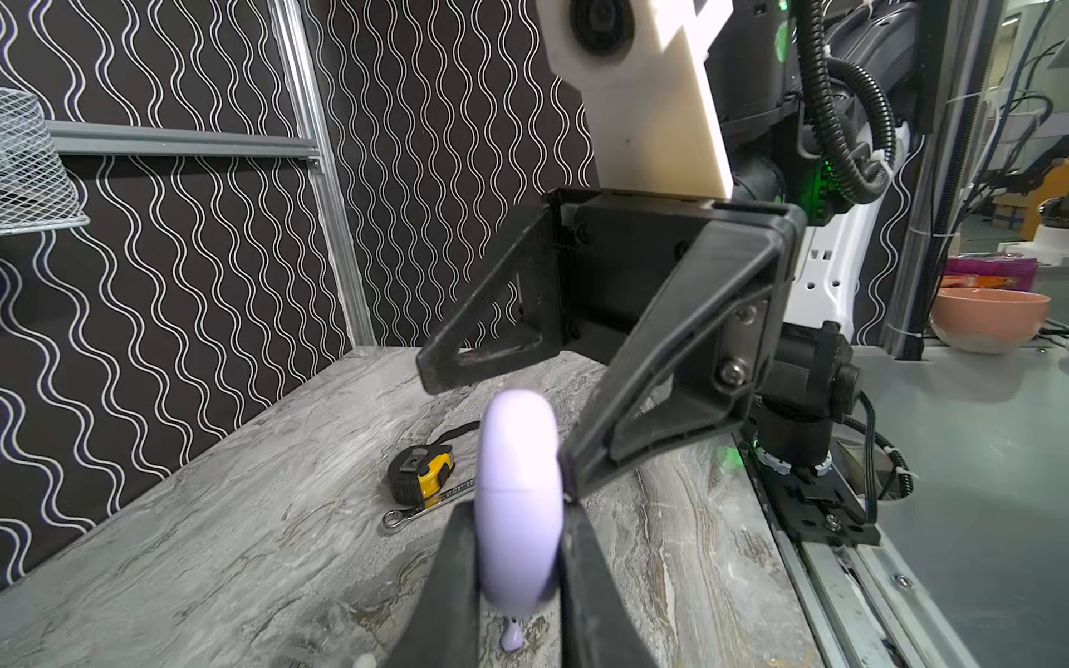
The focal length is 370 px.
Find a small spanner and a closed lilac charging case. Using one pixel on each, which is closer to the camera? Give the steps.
Small spanner: at (422, 512), depth ≈ 39.4 cm
Closed lilac charging case: at (518, 457), depth ≈ 8.1 cm
Comparison: 8.1 < 39.4
Closer: closed lilac charging case
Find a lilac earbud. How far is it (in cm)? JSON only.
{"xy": [513, 639], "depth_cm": 27.4}
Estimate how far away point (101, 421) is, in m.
0.46
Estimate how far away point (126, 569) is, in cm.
36.7
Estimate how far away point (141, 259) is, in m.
0.51
